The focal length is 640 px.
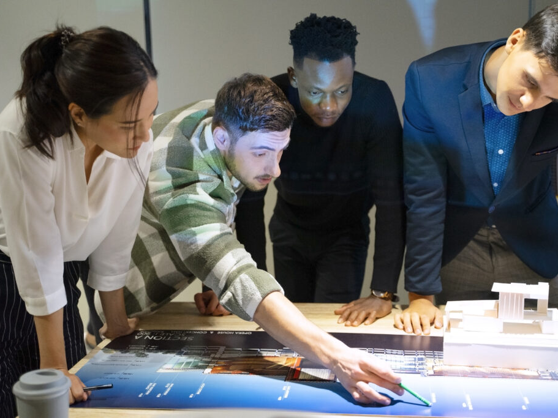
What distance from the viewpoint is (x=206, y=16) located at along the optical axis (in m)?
1.62

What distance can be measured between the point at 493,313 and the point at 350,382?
0.41 meters

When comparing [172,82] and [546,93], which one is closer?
[546,93]

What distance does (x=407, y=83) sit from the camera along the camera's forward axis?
1.60 metres

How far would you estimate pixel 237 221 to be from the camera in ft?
5.45

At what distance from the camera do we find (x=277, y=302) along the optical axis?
1313mm

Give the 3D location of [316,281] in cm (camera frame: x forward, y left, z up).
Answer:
(177, -11, -20)

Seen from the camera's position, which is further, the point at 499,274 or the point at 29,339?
the point at 499,274

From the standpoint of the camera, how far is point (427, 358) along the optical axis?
1352 millimetres

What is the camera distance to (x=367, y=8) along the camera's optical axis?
158cm

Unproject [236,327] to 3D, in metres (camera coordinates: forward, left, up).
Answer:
(1.56, 0.10, -0.29)

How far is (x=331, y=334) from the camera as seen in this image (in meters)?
1.50

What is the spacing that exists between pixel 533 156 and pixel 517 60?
30 cm

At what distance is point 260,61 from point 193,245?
51 centimetres

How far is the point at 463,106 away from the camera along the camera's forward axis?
1549mm

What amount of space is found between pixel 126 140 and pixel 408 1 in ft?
2.68

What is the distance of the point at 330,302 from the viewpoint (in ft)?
5.73

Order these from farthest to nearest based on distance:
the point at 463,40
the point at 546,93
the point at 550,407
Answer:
the point at 463,40 → the point at 546,93 → the point at 550,407

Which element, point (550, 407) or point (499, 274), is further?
point (499, 274)

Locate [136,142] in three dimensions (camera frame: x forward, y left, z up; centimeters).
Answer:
(120, 27, 12)

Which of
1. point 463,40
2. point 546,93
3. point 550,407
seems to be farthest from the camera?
point 463,40

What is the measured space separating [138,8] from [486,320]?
1.14m

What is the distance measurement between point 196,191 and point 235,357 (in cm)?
37
